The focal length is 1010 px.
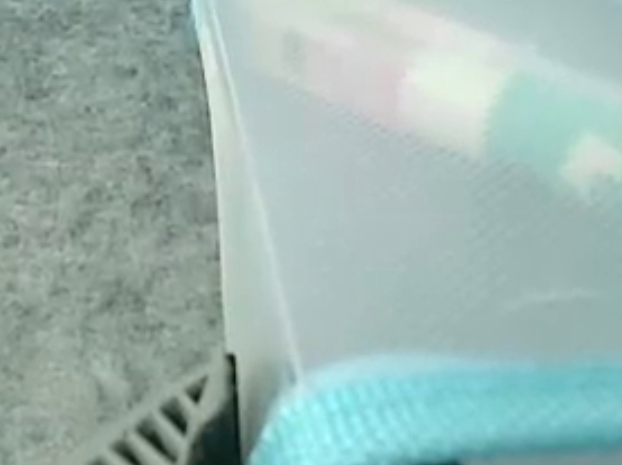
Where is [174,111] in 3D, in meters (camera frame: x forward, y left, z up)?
(0.276, 0.037, 0.033)

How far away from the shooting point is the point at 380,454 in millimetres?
104

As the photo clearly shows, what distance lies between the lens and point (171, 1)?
0.995 feet

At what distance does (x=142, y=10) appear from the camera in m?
0.30

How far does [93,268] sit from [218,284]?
0.03m

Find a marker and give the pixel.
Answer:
(540,124)

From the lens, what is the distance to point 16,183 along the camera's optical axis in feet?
0.87

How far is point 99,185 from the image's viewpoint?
262mm

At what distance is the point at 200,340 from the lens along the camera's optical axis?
0.23 m

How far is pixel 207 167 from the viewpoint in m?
0.26

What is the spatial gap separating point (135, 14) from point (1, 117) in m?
0.05

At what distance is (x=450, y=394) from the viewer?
0.355ft

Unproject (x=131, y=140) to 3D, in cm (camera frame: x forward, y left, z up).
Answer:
(27.1, 4.8, 2.4)
